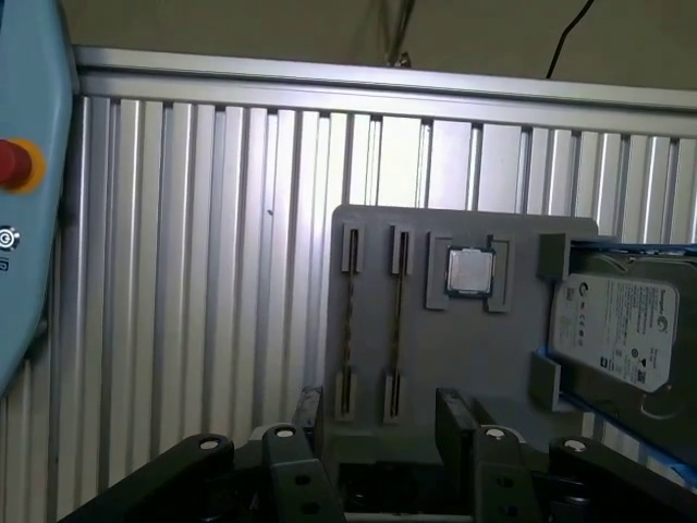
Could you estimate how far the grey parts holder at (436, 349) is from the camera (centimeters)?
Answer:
The camera sees the grey parts holder at (436, 349) at a depth of 33.3 centimeters.
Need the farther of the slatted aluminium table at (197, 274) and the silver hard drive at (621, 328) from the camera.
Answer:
Of the pair the slatted aluminium table at (197, 274) and the silver hard drive at (621, 328), the one farther out is the slatted aluminium table.
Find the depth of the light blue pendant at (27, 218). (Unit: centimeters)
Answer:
The estimated depth of the light blue pendant at (27, 218) from the camera is 28.7 centimeters.
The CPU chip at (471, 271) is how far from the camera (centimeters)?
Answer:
In this image, the depth of the CPU chip at (471, 271) is roughly 31.9 centimeters.
